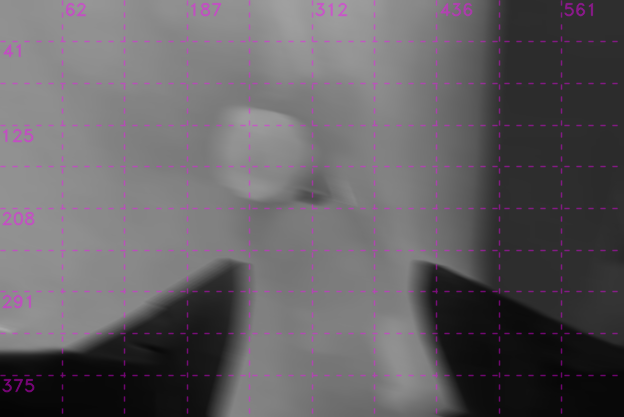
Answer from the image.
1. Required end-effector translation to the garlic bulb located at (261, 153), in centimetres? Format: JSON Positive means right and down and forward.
{"right_cm": -2.3, "down_cm": -3.0, "forward_cm": 2.6}
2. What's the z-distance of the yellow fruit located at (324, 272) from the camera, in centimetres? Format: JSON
{"result_cm": 12.1}
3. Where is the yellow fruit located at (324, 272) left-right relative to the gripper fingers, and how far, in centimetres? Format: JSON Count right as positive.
{"right_cm": -0.3}
